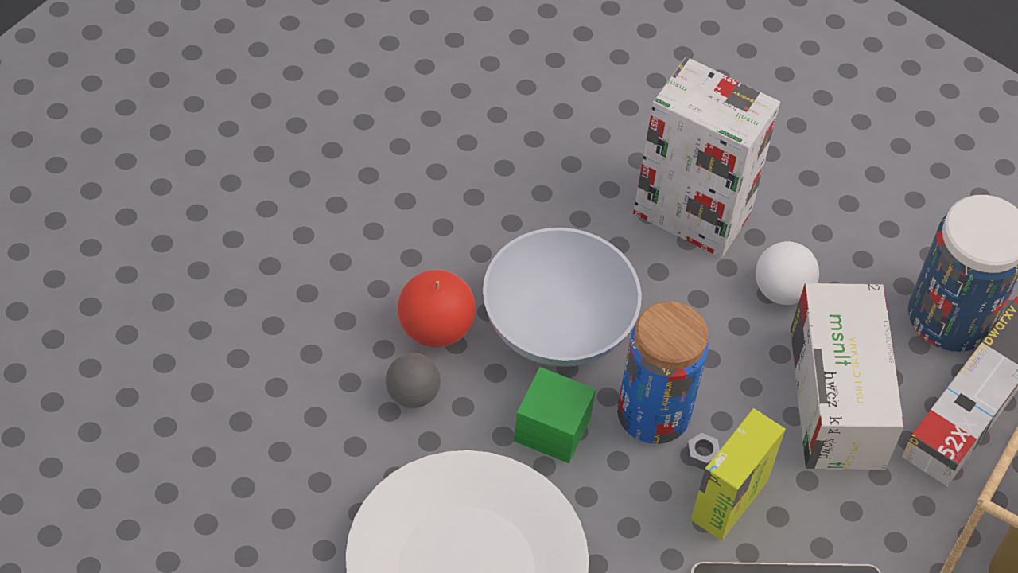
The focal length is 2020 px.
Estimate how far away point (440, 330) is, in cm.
174.1
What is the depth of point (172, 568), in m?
1.652
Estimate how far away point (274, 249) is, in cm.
183.3
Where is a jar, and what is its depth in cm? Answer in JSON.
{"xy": [662, 372], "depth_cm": 164.2}
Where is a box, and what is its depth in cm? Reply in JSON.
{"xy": [704, 156], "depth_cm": 175.7}
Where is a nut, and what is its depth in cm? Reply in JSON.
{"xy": [705, 443], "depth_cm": 173.7}
